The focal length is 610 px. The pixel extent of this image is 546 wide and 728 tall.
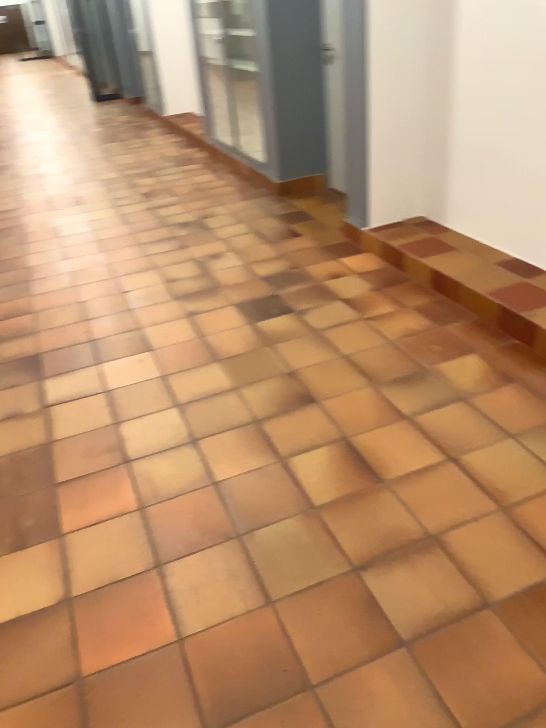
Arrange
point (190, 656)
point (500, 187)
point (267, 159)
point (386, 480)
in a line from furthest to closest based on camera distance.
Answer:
point (267, 159) → point (500, 187) → point (386, 480) → point (190, 656)

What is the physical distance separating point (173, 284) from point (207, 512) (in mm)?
1864

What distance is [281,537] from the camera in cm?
179

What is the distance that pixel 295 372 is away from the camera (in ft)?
8.41

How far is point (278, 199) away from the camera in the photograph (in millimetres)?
4719

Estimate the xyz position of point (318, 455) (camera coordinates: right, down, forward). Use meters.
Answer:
(0.16, 0.34, 2.10)

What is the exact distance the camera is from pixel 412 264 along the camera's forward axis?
3.29m

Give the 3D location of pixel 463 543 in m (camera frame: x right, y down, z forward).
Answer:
(0.54, 0.53, 1.71)

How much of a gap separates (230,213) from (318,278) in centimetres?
145

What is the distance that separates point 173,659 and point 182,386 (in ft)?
4.06

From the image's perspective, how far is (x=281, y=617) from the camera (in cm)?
156

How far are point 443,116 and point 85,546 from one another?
2920 millimetres

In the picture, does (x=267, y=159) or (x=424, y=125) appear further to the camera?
(x=267, y=159)

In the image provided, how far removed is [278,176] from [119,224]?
1307 millimetres

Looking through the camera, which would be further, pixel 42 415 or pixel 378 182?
pixel 378 182

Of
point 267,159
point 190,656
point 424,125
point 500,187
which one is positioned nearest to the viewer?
point 190,656

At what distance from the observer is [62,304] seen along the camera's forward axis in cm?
340

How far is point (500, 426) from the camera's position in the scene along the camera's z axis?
2125mm

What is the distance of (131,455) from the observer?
218 centimetres

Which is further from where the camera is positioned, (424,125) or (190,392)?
(424,125)

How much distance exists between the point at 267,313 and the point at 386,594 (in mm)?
1736

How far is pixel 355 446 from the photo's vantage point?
6.95ft

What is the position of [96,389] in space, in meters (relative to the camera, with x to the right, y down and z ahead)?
(-0.74, 0.14, 2.58)
